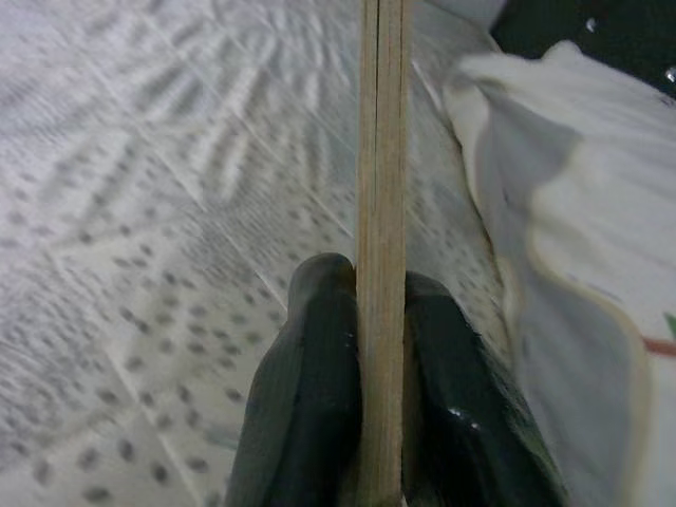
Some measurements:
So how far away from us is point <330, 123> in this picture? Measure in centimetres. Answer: 45.2 centimetres
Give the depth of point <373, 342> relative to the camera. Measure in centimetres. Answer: 6.8 centimetres
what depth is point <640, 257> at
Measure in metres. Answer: 0.263 metres
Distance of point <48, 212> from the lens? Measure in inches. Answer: 9.3 inches
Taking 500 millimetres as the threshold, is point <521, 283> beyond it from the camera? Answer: No
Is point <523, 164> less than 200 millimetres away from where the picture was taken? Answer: No
